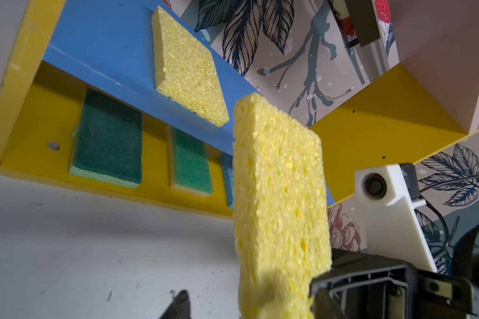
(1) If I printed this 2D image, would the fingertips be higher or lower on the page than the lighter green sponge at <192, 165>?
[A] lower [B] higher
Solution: A
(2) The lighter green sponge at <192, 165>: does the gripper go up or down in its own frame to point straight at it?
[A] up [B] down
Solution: B
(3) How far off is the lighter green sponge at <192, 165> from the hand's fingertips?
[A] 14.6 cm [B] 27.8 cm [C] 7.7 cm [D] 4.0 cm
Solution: B
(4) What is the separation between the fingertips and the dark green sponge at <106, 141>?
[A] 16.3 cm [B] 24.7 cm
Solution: B
